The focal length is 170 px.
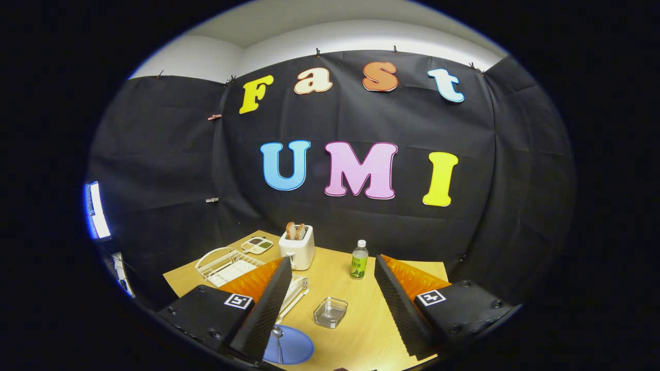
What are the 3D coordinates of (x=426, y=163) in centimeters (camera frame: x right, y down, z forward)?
(43.6, -15.6, 70.9)

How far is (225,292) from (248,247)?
84.1cm

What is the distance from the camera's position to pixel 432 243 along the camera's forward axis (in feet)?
2.513

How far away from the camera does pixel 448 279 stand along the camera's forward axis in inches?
31.82

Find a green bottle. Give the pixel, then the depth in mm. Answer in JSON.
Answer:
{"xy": [359, 260], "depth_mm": 557}

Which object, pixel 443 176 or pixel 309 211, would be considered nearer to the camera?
pixel 443 176

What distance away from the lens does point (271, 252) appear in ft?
2.487

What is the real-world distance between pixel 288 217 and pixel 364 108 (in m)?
0.803

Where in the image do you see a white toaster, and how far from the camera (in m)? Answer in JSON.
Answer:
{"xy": [298, 248], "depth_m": 0.604}

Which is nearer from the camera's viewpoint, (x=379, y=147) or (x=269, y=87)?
(x=379, y=147)

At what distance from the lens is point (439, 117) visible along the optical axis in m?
0.641

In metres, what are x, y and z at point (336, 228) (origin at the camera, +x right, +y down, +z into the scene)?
(0.009, 0.219, 0.883)

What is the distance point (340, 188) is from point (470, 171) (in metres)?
0.696

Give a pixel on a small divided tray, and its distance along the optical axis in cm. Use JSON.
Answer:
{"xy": [256, 245], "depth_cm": 79.1}

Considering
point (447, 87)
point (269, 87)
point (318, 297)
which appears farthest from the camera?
point (269, 87)

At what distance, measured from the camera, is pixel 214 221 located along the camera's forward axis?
1.003 meters

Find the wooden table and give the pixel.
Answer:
(372, 324)

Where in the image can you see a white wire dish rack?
[224,264]

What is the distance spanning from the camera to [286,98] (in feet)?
2.734

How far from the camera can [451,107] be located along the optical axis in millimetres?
602

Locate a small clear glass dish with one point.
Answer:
[330, 312]

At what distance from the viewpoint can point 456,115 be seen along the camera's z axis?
0.606m

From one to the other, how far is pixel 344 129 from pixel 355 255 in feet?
2.154
